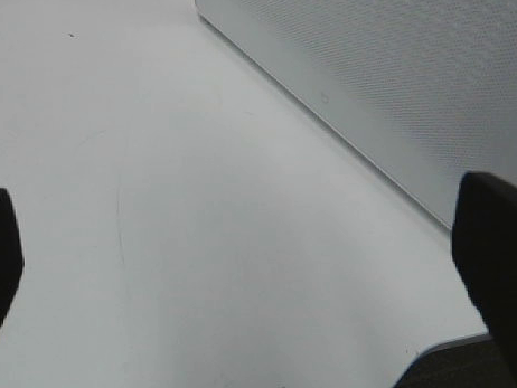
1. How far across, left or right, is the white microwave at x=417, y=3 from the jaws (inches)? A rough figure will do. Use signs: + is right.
4
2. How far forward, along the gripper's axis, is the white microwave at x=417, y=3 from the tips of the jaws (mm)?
200
